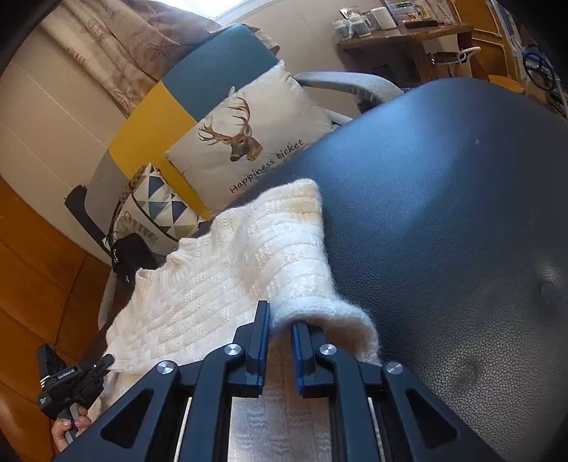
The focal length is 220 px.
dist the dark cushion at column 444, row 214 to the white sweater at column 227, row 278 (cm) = 19.0
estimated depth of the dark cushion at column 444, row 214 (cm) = 12.5
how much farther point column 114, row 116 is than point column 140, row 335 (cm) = 47.6
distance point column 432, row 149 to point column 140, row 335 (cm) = 41.6
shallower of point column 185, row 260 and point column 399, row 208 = point column 399, row 208
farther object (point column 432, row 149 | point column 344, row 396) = point column 432, row 149
